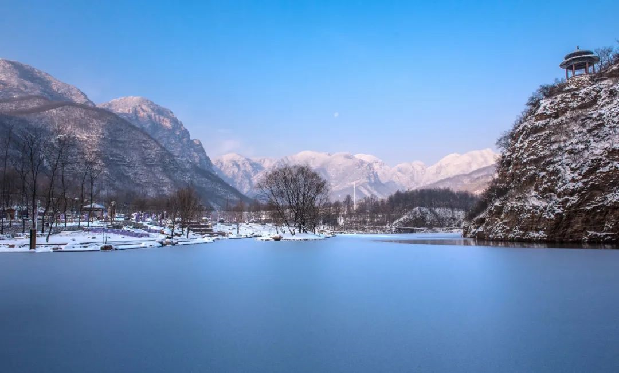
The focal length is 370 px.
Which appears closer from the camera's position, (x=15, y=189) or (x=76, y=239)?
(x=76, y=239)

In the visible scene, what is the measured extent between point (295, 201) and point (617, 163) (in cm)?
3863

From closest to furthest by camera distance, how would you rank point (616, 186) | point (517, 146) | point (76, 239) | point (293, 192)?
point (616, 186)
point (76, 239)
point (517, 146)
point (293, 192)

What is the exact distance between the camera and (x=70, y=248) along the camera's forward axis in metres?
28.8

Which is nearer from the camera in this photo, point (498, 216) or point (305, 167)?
point (498, 216)

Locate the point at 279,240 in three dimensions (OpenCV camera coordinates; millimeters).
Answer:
(-3847, 6887, 47656)

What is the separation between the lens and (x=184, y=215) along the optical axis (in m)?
52.9

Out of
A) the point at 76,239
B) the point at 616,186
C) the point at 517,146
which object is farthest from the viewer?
the point at 517,146

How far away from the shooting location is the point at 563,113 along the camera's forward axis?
4028cm

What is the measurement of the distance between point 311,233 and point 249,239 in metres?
9.52

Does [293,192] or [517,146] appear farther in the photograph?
[293,192]

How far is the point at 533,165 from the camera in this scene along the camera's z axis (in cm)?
3947

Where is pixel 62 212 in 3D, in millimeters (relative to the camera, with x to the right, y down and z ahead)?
(-38741, 4050, 58531)

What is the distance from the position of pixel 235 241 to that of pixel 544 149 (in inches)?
1431

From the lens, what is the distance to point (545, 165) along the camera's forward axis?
37562 millimetres

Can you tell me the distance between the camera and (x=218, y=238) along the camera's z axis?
5534 cm

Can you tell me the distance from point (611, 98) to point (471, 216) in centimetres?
4216

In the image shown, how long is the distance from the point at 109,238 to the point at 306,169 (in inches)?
1145

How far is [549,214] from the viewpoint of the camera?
3472cm

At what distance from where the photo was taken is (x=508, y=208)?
3956cm

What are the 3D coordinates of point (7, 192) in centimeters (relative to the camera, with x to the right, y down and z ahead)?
(-4098, 78, 5062)

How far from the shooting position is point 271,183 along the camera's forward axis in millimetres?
56812

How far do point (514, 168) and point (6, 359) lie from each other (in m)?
46.7
